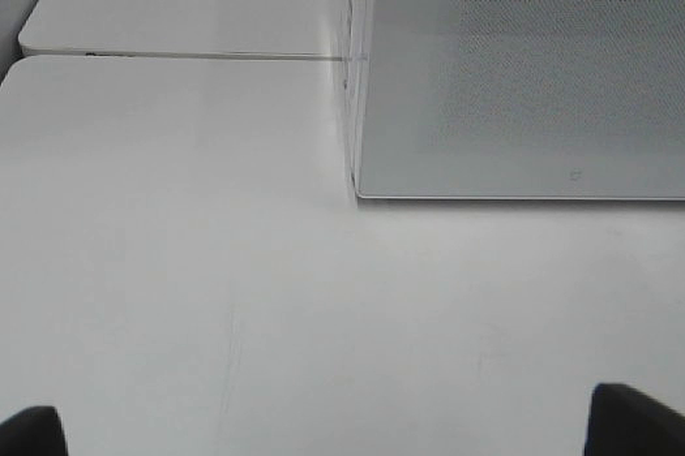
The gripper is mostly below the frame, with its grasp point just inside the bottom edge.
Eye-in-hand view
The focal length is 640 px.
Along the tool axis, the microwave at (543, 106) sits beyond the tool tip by 30cm.
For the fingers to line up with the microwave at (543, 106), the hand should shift 13cm right.
